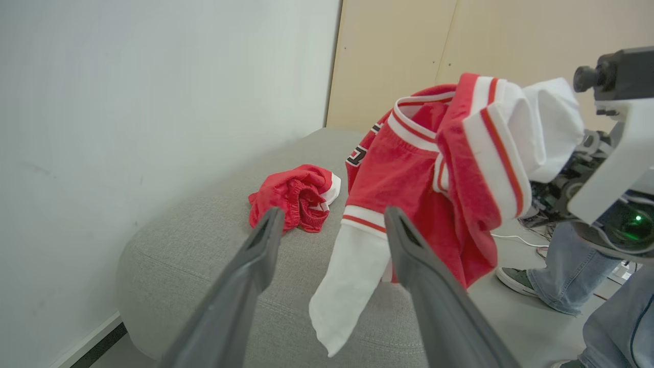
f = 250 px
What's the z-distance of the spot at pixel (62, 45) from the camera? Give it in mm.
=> 337 millimeters
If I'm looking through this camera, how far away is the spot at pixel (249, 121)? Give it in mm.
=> 852 millimeters
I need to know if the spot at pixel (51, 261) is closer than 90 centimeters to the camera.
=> Yes
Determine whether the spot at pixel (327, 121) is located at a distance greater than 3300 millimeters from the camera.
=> No
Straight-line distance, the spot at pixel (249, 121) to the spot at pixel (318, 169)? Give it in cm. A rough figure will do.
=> 47 centimeters
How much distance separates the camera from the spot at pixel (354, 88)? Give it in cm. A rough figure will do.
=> 137 centimeters
